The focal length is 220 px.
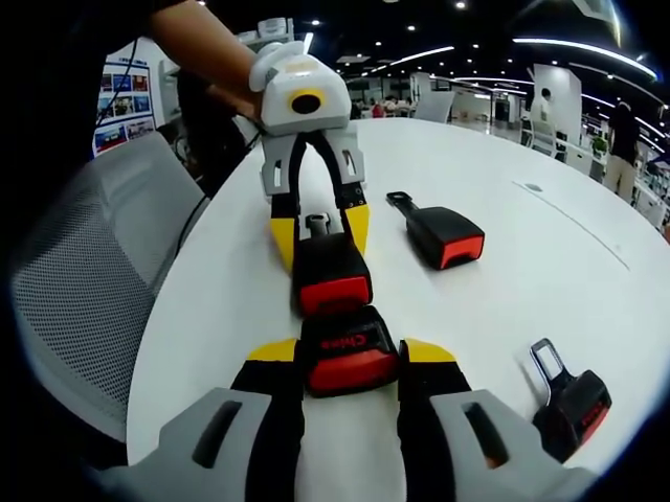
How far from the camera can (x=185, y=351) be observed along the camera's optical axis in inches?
4.89

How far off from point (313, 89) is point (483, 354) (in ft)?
0.694

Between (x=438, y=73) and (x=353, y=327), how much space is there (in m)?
7.115

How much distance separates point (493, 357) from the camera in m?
0.102

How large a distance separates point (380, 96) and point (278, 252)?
21.347 ft

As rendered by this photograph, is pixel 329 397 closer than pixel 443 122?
Yes

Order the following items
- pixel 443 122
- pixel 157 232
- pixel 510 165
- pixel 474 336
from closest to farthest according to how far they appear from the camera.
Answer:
pixel 474 336, pixel 157 232, pixel 510 165, pixel 443 122

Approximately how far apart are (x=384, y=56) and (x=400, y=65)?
1.721 feet

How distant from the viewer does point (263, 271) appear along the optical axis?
0.198m

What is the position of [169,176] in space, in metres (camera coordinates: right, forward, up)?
(-0.296, 0.278, 0.117)

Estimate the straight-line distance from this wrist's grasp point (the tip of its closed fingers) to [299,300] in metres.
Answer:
0.042

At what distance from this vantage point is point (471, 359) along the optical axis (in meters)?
0.106

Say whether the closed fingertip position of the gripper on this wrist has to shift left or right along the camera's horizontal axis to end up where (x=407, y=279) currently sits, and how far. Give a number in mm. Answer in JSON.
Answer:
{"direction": "right", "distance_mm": 48}

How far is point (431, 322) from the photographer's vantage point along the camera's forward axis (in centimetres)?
13.5

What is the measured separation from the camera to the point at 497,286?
0.149 metres

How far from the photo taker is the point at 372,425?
8.6cm

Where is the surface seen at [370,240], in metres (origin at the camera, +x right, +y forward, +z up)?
(0.028, 0.220, 0.005)

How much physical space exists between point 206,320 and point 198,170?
3.720 feet

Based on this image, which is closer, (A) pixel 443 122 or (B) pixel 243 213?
(B) pixel 243 213

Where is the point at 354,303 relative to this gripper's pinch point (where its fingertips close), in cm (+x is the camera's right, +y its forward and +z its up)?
(0.4, 1.3, 2.4)

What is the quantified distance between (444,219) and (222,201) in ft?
1.263

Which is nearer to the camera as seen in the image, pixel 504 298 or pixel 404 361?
pixel 404 361

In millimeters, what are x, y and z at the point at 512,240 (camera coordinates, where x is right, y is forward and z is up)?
(190, 194, 5)

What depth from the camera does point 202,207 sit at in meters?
0.355

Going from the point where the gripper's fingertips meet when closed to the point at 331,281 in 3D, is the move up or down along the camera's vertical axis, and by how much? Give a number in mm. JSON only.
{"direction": "up", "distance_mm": 39}

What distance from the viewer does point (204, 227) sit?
0.296m

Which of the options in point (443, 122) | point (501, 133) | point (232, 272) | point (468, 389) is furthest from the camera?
point (501, 133)
